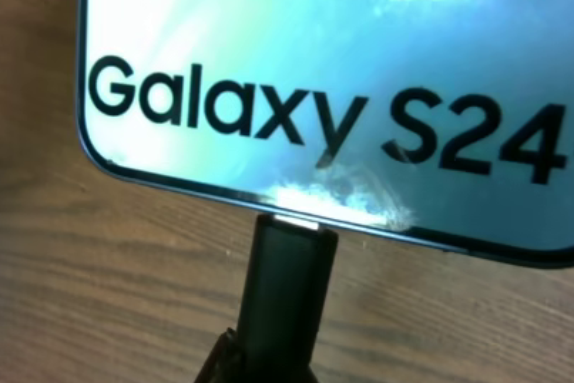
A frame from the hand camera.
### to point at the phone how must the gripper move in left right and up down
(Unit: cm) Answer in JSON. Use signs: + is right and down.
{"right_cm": 1.7, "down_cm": -5.9}

